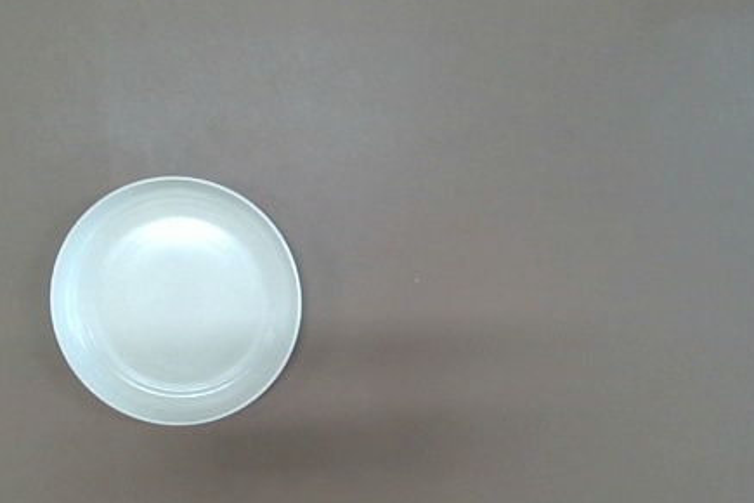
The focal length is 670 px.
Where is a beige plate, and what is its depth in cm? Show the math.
Position in the image: (175, 300)
Edge pixels: (51, 301), (302, 301)
Apparent span = 302 - 51 = 251 px
Actual span ≈ 20.0 cm
Depth = focal length · actual span / apparent span = 670 · 20.0 / 251 = 53.4 cm
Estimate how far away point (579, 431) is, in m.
0.570
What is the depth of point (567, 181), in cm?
54.0
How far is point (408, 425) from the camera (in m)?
0.570
